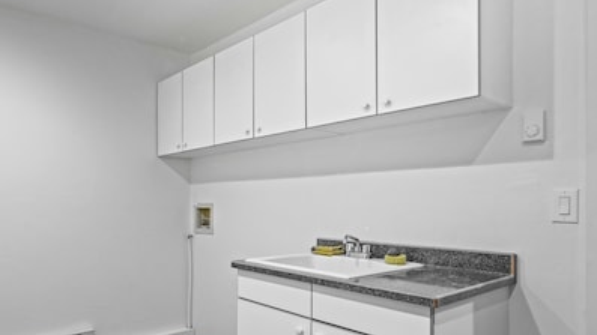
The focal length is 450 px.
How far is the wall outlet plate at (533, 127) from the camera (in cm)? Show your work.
Edge pixels: (533, 108), (533, 143)
Real size ≈ 13.6 cm
Size in the image = 143 - 108 = 35 px
Depth = focal length · real size / size in the image = 450 · 13.6 / 35 = 174.9 cm
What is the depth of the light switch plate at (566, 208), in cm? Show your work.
Edge pixels: (565, 189), (565, 223)
Real size ≈ 12.8 cm
Size in the image = 223 - 189 = 34 px
Depth = focal length · real size / size in the image = 450 · 12.8 / 34 = 169.4 cm
